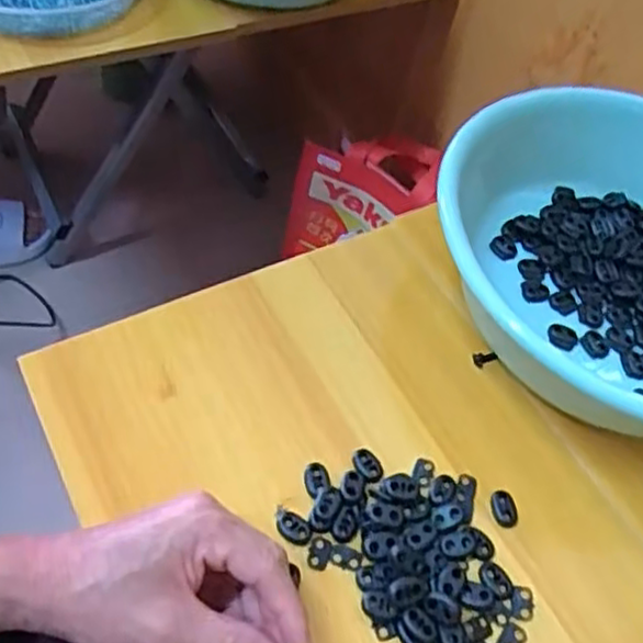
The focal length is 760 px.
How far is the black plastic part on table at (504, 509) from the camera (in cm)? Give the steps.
Opposite edges: (497, 490), (510, 528)
Real size ≈ 2.6 cm
Size in the image = √((510 − 497)² + (528 − 490)²) = 40 px
Distance from the camera = focal length × real size ÷ size in the image = 760 × 2.6 ÷ 40 = 49.4 cm
